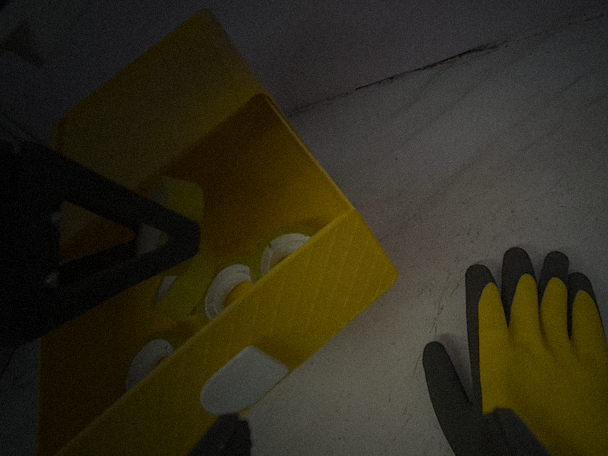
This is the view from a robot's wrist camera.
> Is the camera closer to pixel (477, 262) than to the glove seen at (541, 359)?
No
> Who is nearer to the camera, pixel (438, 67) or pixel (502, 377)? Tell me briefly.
Should be pixel (502, 377).
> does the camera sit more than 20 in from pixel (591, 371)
No
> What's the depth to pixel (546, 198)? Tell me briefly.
It's 14.5 in away.
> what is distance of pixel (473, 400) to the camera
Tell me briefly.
Somewhere near 11.7 in.
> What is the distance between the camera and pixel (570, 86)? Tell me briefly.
Approximately 16.3 in.
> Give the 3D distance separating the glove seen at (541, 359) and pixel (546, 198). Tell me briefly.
That's roughly 6.0 in.
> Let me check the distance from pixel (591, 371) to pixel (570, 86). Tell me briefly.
Approximately 11.5 in.
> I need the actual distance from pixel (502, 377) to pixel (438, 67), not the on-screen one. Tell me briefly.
The distance is about 15.8 in.
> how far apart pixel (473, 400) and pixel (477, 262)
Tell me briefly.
~4.8 in
